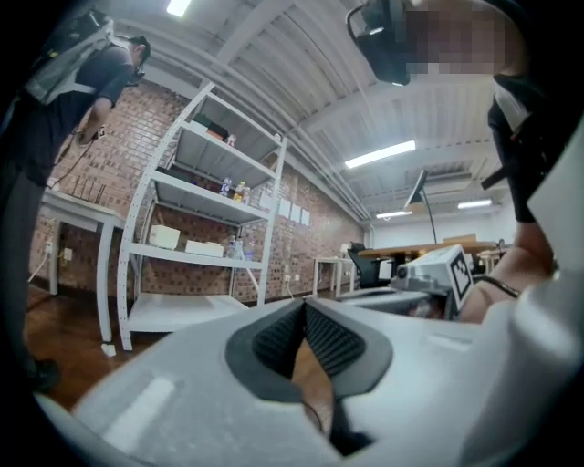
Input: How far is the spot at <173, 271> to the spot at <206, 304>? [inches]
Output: Best guess: 17 inches.
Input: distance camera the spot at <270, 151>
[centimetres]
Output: Close to 138 centimetres.
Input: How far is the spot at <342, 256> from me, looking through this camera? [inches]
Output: About 107 inches from the camera.
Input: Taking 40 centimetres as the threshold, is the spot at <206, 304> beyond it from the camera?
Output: Yep
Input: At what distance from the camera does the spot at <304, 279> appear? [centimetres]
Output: Around 221 centimetres.
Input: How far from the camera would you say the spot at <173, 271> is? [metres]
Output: About 0.97 metres from the camera.
